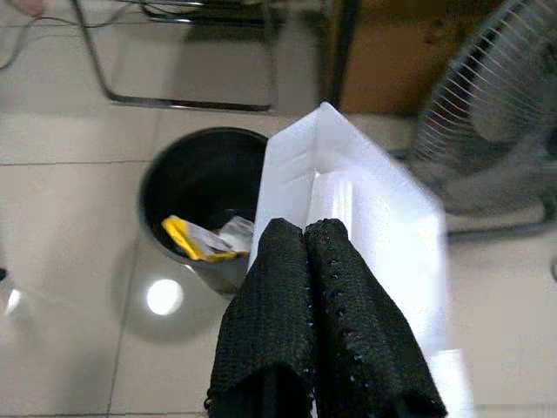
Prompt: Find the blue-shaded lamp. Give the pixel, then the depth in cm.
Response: not in view

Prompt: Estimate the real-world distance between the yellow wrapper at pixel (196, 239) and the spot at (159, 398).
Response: 31.7 cm

